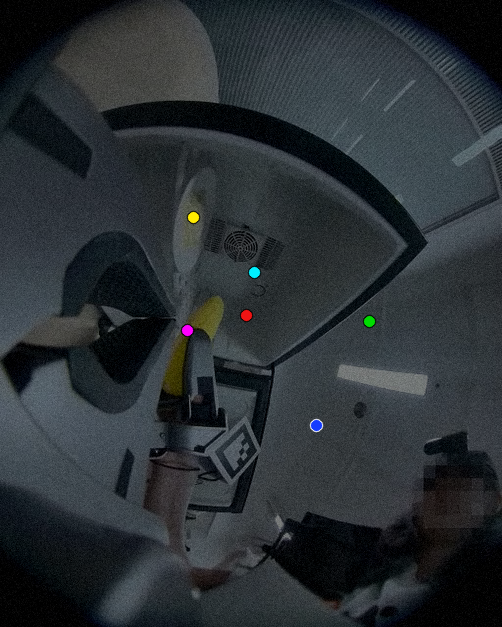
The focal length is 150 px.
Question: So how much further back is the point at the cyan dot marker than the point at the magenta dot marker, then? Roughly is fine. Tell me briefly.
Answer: Something like 9 inches.

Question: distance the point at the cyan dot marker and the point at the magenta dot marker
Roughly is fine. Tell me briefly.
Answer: Looks like 11 inches.

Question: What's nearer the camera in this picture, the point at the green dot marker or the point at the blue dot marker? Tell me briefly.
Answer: It looks like the point at the green dot marker is nearer.

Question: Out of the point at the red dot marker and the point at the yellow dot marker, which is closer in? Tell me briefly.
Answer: The point at the yellow dot marker is closest.

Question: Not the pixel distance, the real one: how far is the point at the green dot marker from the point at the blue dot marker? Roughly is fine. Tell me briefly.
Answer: I get 94 inches.

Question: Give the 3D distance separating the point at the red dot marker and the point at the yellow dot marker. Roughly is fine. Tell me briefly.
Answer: My estimate is 12 inches.

